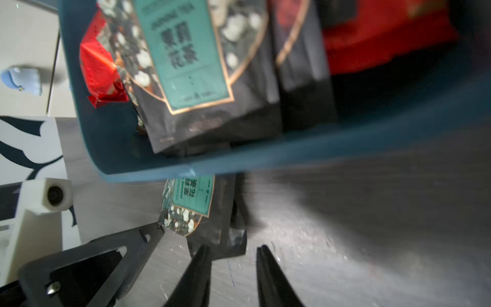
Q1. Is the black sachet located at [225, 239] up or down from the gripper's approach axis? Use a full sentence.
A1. To aim directly at the black sachet located at [225, 239], the end effector must shift, in its own frame, down.

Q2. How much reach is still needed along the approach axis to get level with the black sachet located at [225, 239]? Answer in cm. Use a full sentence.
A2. Ignoring sideways offset, the black sachet located at [225, 239] is ahead of the fingertips along the tool axis by 2.6 centimetres.

